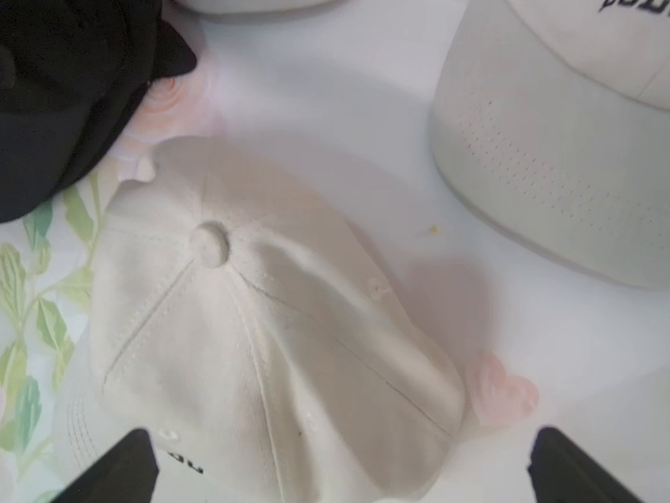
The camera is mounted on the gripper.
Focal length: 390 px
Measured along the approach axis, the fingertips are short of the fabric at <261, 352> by 4 centimetres.
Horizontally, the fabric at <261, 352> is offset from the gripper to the left.
